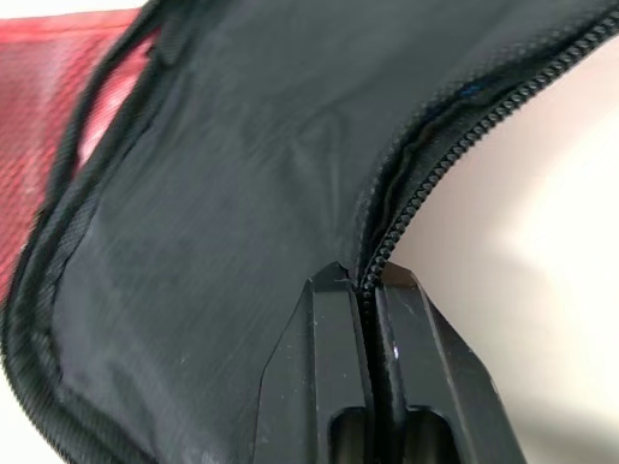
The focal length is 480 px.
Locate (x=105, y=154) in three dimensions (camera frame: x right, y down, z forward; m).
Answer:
(-0.071, -0.027, 0.164)

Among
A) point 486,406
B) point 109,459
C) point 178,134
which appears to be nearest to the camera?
point 486,406

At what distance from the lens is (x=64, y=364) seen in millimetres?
139

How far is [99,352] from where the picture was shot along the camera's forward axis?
5.31 inches

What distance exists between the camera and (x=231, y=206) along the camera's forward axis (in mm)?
137

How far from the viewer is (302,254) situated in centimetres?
11.4

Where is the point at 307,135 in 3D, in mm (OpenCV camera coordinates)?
(-1, -27, 134)

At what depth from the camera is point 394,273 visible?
8.1 centimetres

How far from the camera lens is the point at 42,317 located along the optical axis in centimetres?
15.3

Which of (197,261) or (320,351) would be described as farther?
(197,261)

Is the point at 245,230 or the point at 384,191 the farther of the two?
the point at 245,230

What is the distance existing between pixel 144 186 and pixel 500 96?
0.115m

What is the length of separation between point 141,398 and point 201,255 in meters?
0.040

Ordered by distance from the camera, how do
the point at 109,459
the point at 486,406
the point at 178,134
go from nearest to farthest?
the point at 486,406, the point at 109,459, the point at 178,134

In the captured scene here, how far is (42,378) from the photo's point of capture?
14.0cm

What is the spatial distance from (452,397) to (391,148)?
0.046m

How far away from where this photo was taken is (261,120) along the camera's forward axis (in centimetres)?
14.6

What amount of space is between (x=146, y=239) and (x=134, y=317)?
2.5 cm

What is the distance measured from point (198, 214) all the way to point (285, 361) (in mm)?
83

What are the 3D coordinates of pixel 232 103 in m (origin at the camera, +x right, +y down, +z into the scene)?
(-0.025, -0.041, 0.151)

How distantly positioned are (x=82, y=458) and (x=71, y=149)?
0.108m

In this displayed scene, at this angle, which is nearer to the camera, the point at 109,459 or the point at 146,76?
the point at 109,459

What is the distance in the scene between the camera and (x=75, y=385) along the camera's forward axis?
0.134 metres
